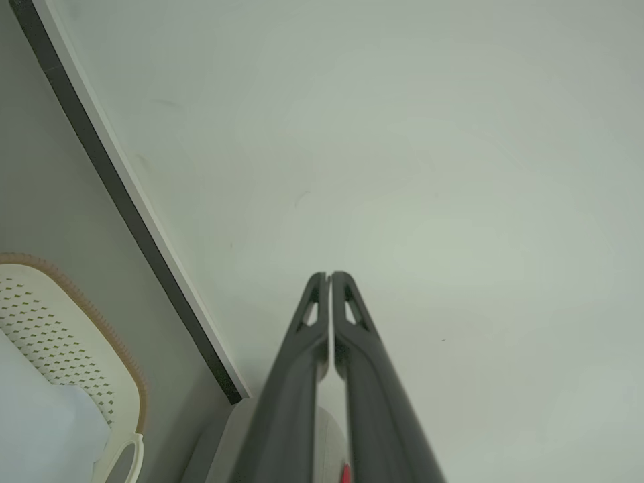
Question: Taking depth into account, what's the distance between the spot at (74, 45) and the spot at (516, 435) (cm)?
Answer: about 130cm

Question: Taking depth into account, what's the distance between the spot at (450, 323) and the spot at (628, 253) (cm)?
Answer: about 34cm

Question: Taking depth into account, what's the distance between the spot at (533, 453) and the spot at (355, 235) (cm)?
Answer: about 86cm

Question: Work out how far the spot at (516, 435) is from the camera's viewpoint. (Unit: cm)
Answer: about 88cm

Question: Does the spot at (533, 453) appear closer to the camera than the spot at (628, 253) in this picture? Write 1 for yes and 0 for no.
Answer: 0

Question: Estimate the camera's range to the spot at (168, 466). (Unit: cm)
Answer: about 65cm

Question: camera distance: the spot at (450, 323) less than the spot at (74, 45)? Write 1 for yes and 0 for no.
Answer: 0

